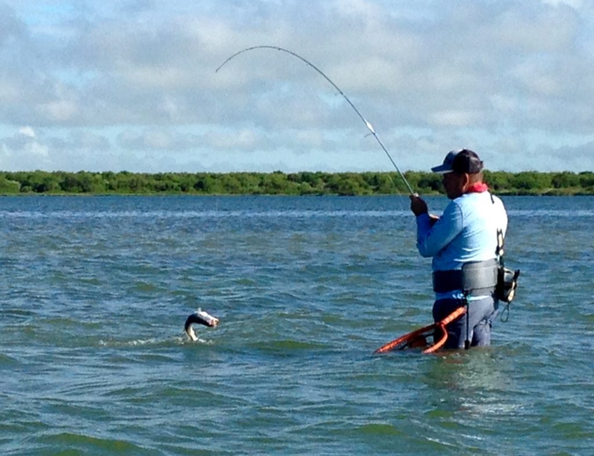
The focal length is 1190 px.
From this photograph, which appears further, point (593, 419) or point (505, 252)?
point (505, 252)

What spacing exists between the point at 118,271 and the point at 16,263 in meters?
2.95

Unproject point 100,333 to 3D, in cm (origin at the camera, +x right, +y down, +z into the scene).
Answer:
(-209, 112, 1269)

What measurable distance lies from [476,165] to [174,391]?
3042mm

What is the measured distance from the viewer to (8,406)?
338 inches

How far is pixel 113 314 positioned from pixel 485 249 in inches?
237

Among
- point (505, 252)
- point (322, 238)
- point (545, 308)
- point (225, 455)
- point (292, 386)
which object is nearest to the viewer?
point (225, 455)

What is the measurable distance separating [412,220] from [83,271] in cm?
3308

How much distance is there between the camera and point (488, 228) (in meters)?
9.84

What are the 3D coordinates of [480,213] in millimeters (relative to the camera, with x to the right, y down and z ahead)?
(1497, -116, 9766)

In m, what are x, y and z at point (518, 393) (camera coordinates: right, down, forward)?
(1.71, 1.27, 9.22)

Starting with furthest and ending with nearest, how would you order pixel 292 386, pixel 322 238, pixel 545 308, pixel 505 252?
pixel 322 238, pixel 505 252, pixel 545 308, pixel 292 386

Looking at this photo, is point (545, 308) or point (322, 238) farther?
point (322, 238)

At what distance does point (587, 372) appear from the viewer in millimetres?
10102

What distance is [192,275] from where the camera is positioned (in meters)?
20.5

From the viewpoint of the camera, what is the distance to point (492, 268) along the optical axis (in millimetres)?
9961

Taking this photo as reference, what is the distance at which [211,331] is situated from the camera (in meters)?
12.8

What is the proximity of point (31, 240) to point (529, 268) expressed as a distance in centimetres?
1617

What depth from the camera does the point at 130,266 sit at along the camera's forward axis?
882 inches

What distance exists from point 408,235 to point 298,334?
23.3 m

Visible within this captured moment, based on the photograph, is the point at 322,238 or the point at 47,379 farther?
the point at 322,238

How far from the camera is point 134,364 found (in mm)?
10578

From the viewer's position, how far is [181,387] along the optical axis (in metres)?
9.30
